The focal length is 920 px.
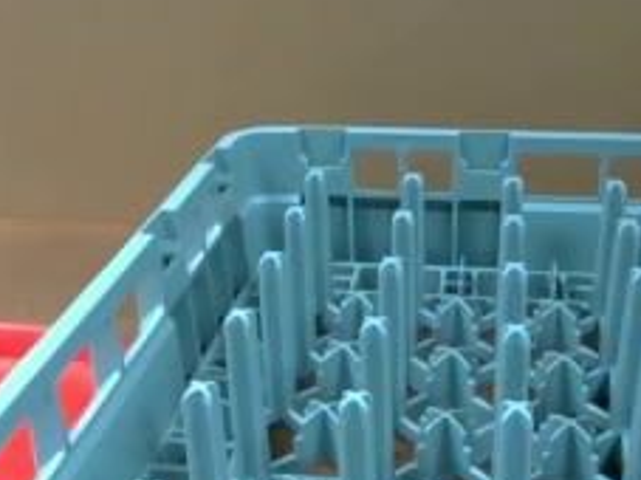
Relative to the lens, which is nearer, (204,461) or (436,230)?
(204,461)

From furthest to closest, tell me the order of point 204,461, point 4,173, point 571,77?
point 4,173 → point 571,77 → point 204,461

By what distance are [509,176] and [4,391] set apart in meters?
0.312

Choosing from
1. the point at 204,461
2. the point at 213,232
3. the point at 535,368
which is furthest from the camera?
the point at 213,232

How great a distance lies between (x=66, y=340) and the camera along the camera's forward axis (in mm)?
327

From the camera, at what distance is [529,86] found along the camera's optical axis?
58.8 cm

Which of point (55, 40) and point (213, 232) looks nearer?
point (213, 232)

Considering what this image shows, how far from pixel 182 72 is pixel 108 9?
6.3 centimetres

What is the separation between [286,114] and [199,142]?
0.224 ft

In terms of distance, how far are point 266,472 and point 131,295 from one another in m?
0.101

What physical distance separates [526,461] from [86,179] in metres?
0.466

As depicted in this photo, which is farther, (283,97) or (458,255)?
(283,97)

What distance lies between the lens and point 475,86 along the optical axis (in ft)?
1.954

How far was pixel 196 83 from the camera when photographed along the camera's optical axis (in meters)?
0.639

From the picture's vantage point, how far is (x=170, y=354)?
0.420 metres

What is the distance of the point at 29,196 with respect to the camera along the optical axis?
2.304ft

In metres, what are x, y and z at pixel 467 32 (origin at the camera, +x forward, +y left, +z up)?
(0.584, -0.095, 0.133)

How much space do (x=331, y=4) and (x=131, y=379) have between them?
315 mm

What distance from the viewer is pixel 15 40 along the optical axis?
65.7 centimetres

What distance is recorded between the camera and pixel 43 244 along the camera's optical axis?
0.659 m

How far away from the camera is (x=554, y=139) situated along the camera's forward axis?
50.0 cm

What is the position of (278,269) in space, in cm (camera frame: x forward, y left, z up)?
(39.9, 1.7, -1.3)

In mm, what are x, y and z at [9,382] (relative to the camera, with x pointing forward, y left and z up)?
(302, 99, -46)
